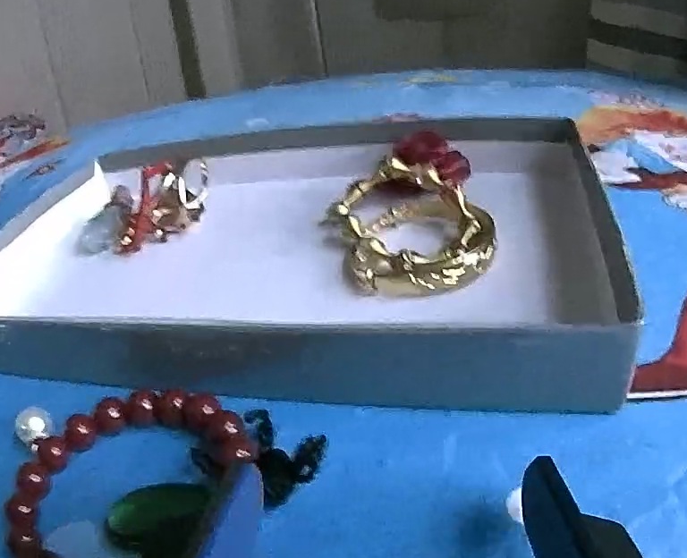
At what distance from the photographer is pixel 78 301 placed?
0.243 m

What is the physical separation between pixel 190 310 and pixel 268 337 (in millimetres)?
79

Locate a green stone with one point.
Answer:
(159,514)

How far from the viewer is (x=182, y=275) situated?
0.243 metres

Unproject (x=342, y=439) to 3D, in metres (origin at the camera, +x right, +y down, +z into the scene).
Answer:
(-0.001, 0.045, 0.152)

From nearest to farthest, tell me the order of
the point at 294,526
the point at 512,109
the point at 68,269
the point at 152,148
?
the point at 294,526 → the point at 68,269 → the point at 152,148 → the point at 512,109

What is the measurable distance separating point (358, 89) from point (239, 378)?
1.285 ft

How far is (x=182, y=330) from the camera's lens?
6.17 inches

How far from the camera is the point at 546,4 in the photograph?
85.5 cm

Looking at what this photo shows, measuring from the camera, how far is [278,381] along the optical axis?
16.1 centimetres

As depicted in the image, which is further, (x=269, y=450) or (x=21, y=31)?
(x=21, y=31)

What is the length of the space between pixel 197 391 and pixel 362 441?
59 millimetres

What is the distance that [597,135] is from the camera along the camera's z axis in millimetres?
329

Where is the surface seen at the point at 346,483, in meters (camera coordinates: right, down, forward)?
(0.000, 0.054, 0.139)

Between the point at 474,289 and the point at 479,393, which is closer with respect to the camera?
the point at 479,393

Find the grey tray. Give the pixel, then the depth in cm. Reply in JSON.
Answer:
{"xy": [298, 362], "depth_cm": 15.4}

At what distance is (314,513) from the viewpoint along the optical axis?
13.2cm

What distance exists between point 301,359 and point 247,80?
3.194 ft

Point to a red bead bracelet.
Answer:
(155,411)

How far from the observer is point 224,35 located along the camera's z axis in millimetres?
952
